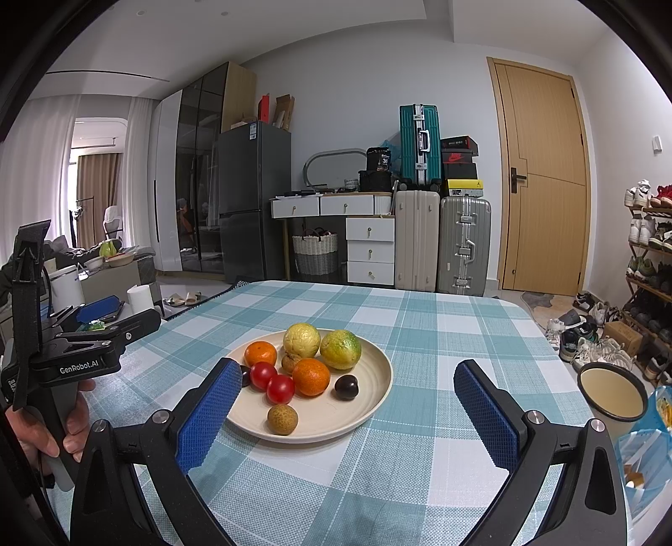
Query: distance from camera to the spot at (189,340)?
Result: Somewhere near 37.5cm.
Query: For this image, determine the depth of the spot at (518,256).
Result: Roughly 239.6cm.
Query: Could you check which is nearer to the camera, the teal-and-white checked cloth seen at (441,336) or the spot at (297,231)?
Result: The teal-and-white checked cloth seen at (441,336) is nearer the lens.
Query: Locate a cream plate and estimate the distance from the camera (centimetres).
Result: (378,380), 28.0cm
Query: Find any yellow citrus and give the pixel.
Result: (301,339)
